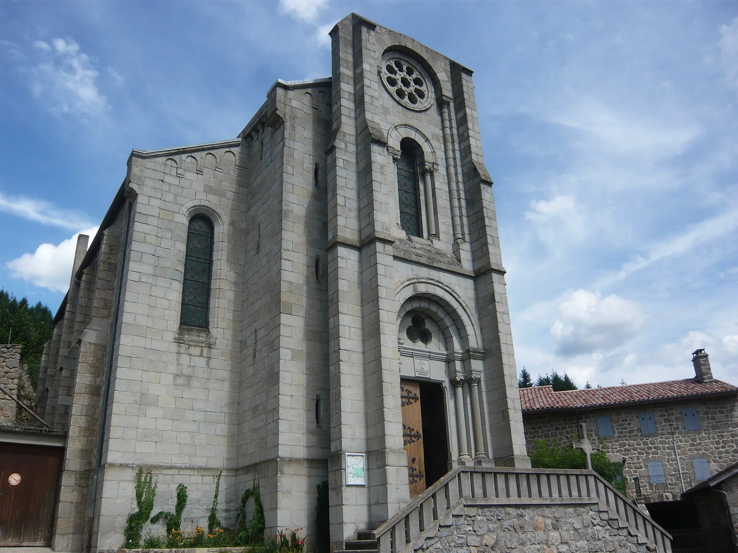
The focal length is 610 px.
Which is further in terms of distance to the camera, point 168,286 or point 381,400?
point 168,286

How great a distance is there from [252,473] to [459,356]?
19.7ft

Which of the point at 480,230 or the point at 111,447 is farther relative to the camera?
the point at 480,230

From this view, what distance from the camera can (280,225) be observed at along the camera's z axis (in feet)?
51.8

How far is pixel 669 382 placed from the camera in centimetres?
2827

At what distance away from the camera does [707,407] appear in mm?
25469

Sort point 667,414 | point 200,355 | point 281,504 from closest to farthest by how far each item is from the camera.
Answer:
1. point 281,504
2. point 200,355
3. point 667,414

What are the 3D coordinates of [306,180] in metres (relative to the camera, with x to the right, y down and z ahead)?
(-1.72, -2.63, 16.72)

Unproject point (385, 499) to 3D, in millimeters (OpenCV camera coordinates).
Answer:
(340, 4619, 12688)

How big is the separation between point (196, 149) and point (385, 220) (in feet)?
20.7

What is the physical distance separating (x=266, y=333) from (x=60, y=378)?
8.45 meters

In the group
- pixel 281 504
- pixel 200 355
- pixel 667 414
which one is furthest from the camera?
pixel 667 414

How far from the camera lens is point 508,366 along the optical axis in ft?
52.1

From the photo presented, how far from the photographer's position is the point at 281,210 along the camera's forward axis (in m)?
16.0

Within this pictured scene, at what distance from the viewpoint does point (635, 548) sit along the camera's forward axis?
45.0 ft

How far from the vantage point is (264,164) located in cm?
1777

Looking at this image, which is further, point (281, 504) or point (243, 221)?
point (243, 221)

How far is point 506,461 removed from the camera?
589 inches

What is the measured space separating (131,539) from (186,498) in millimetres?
1430

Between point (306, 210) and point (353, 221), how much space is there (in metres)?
1.42

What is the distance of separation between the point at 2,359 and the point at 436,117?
1707cm

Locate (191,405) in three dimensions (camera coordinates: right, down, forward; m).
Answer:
(-4.40, 3.20, 15.20)

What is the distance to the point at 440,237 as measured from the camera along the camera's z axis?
693 inches
